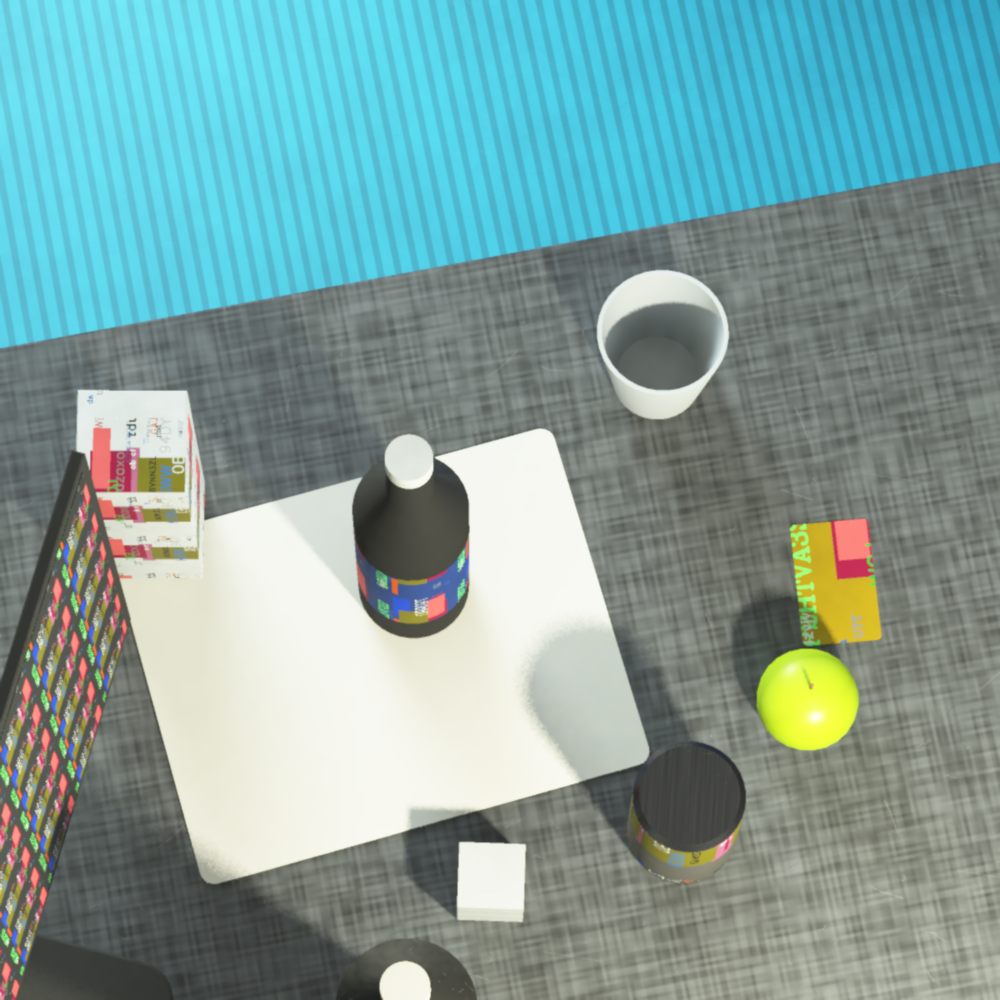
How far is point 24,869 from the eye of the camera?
2743 millimetres

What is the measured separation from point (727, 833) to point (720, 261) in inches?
17.50

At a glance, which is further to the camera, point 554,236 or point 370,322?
point 554,236

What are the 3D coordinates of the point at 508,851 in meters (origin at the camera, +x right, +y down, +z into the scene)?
(0.006, 0.233, 2.992)

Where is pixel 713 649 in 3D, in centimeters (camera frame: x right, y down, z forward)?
(14.6, 10.2, 307.7)

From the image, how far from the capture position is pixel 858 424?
3122mm

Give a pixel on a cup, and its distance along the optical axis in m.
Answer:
[661,341], 3.134 m

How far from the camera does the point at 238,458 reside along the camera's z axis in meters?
3.112

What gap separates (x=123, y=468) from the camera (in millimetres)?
2888

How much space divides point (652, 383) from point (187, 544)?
0.355m

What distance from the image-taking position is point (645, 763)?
9.660ft

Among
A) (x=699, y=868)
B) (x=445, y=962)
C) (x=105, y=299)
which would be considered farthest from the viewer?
(x=105, y=299)

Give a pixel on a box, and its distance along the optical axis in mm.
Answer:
(146, 480), 2886 mm

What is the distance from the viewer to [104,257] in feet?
12.473

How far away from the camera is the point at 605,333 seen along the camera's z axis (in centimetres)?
305.7

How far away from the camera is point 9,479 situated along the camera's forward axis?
310.6 cm

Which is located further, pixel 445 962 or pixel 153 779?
pixel 153 779

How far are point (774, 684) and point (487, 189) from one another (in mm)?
917

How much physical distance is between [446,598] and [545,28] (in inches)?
38.70
